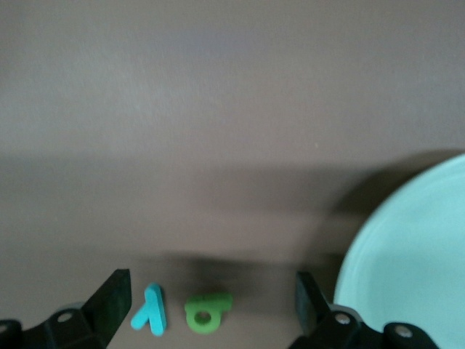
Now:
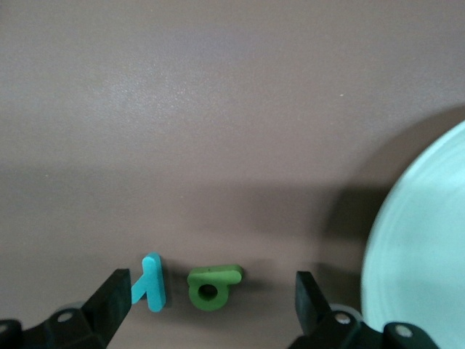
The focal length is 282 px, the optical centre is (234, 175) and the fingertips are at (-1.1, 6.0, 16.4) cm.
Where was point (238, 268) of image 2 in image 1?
[229, 295]
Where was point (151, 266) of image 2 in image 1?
[152, 297]
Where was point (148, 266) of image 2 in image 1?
[150, 297]
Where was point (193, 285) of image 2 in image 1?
[190, 312]
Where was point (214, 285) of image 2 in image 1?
[208, 311]
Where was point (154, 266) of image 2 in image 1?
[155, 297]
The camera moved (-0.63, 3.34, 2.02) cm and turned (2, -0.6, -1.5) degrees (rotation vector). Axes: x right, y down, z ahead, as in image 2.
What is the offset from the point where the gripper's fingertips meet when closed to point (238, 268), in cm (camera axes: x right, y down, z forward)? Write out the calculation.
Match in image 1: (229, 295)
Lens distortion: small
Corrected for the turn = (229, 295) rotated by (-2, 0.6, 1.5) degrees = (229, 307)
Shift in y = 307 − 268 = 39 px
Pixels from centre = 307 − 175 = 132 px
Depth = (focal length × move down − pixels from centre × move ahead) / shift = (282 × 3.34 − 132 × 2.02) / 39 = (941.88 − 266.64) / 39 = 675.24 / 39 = 17.3 cm
Right of the camera = (x − centre x) × depth / focal length = (238 − 234) × 17.3 / 282 = 0.2 cm
Down from the camera = (y − centre y) × depth / focal length = (268 − 175) × 17.3 / 282 = 5.7 cm
Offset = (right, down, depth) − fingertips = (0.2, 5.7, 17.3) − (-1.1, 6.0, 16.4) = (1.3, -0.3, 0.9) cm
Between the fingers? maybe
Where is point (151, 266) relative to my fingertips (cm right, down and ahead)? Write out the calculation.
Match in image 1: (152, 297)
Lens distortion: small
Corrected for the turn = (152, 297) rotated by (-2, 0.6, 1.5) degrees = (151, 306)
Shift in y = 306 − 266 = 40 px
Pixels from centre = 306 − 175 = 131 px
Depth = (focal length × move down − pixels from centre × move ahead) / shift = (282 × 3.34 − 131 × 2.02) / 40 = (941.88 − 264.62) / 40 = 677.26 / 40 = 16.9 cm
Right of the camera = (x − centre x) × depth / focal length = (151 − 234) × 16.9 / 282 = -5.0 cm
Down from the camera = (y − centre y) × depth / focal length = (266 − 175) × 16.9 / 282 = 5.5 cm
Offset = (right, down, depth) − fingertips = (-5.0, 5.5, 16.9) − (-1.1, 6.0, 16.4) = (-3.9, -0.5, 0.5) cm
Between the fingers? maybe
